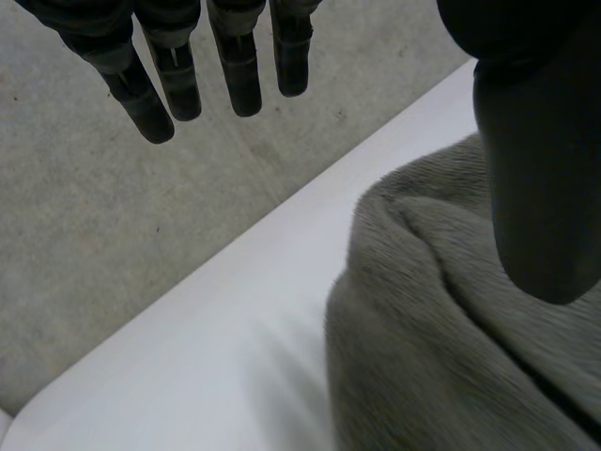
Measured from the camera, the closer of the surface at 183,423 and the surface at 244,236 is the surface at 183,423.
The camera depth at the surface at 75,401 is 49.2 cm.
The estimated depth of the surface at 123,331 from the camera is 61.5 cm.
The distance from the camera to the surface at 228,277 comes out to 55.5 cm.
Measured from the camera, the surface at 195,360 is 41.2 cm away.
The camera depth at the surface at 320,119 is 73.5 cm.
